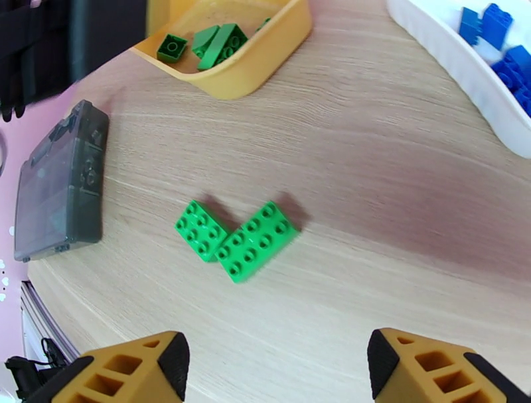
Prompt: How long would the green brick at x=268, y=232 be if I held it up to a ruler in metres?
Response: 0.062 m

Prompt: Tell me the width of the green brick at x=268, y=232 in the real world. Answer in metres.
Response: 0.033 m

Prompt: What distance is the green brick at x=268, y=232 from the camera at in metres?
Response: 0.208 m

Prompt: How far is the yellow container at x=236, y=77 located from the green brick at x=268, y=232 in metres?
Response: 0.134 m

